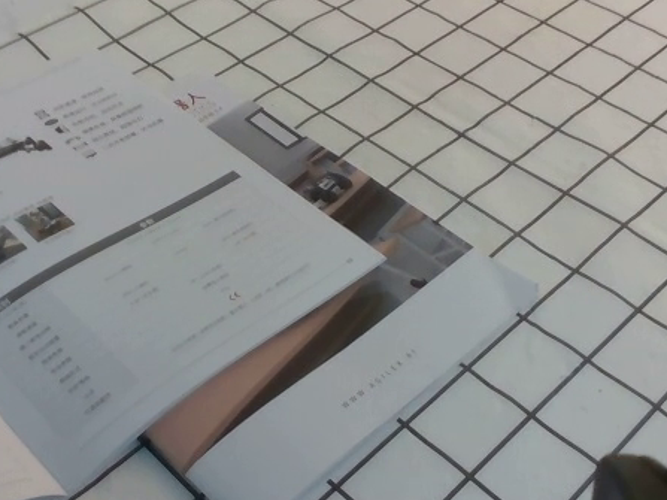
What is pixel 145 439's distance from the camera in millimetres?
424

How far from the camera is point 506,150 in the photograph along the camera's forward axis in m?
0.586

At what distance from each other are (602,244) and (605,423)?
12.6 centimetres

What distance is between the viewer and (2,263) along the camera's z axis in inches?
19.36

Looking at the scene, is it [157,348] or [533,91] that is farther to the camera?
[533,91]

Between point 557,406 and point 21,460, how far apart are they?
25.8cm

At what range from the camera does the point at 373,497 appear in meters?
0.410

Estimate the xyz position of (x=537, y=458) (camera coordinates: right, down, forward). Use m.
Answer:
(0.097, 0.099, 0.428)

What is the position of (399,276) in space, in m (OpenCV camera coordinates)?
(0.036, 0.015, 0.501)

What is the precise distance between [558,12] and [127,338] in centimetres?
43.1

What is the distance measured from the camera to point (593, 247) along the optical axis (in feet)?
1.731

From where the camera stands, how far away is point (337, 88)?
0.625m

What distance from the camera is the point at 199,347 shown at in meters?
0.457

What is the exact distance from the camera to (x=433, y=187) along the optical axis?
558 millimetres

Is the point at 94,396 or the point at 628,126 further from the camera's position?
the point at 628,126

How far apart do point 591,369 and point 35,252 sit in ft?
1.002

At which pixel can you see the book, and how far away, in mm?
(91, 236), 508 mm
